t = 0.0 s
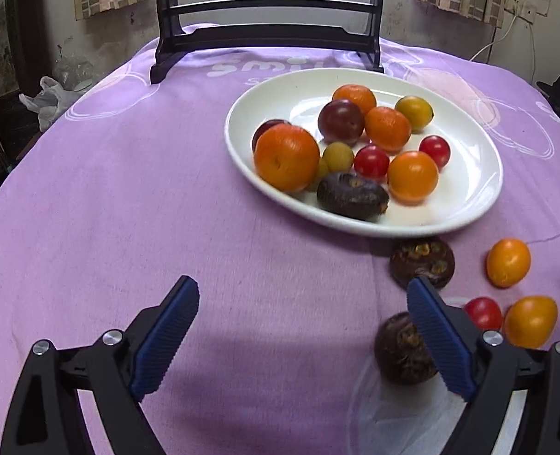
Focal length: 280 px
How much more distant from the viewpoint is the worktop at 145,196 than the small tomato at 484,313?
Roughly 8.7 cm
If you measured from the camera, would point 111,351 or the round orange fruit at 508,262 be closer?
Point 111,351
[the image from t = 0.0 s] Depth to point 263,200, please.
Roughly 21.1 cm
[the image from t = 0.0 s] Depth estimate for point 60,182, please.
Roughly 22.3 cm
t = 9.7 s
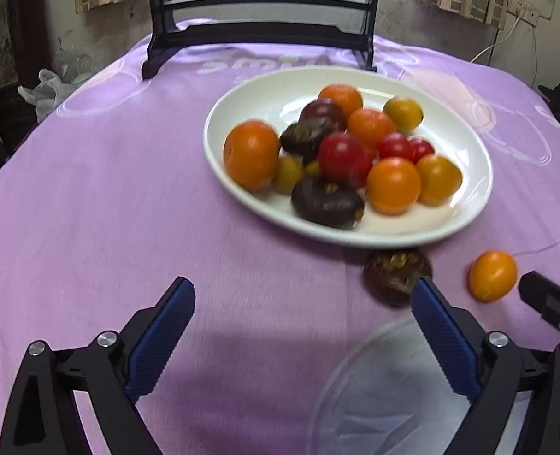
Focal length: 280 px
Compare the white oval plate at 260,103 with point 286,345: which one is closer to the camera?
Point 286,345
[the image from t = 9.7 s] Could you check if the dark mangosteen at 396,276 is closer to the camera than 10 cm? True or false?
False
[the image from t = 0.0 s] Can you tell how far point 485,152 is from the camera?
Roughly 21.2 cm
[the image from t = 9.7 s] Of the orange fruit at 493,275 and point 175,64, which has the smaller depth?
The orange fruit at 493,275
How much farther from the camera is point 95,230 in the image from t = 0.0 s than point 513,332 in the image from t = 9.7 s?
5.3 cm
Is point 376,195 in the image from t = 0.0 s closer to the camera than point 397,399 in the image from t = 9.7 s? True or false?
False
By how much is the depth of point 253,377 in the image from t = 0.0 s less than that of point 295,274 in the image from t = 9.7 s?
3.7 cm
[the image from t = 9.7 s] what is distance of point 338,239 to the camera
Roughly 15.1 cm
